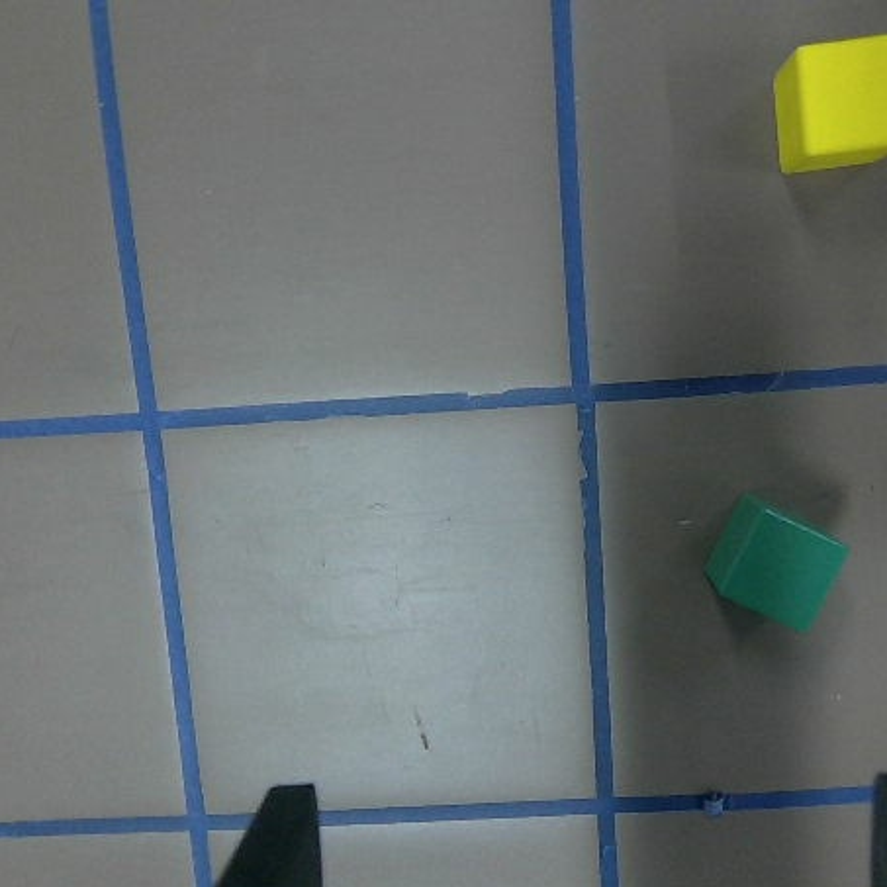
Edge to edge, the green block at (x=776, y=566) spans 2.4 inches.
